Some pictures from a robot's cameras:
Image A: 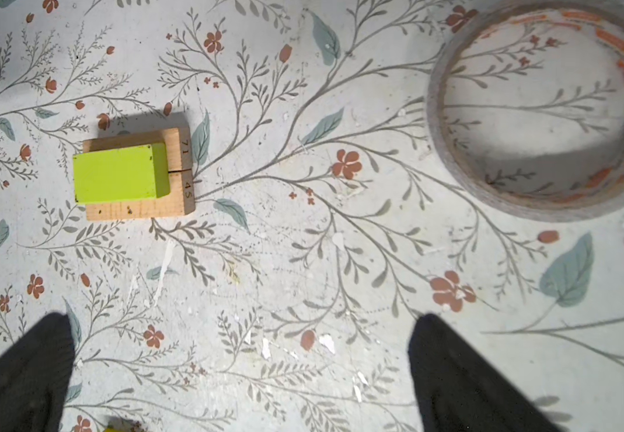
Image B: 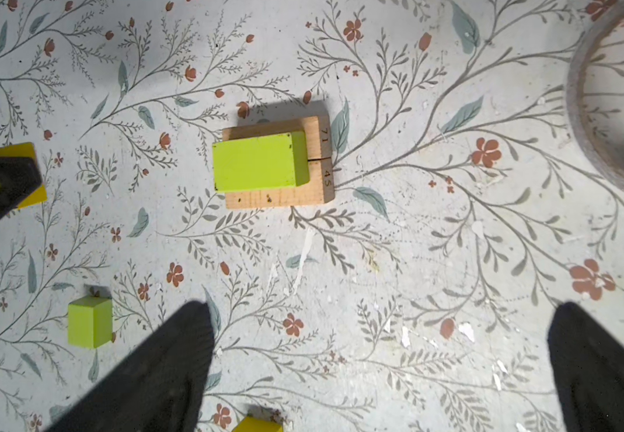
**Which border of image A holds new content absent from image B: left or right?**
right

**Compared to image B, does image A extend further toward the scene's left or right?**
right

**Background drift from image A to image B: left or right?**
right

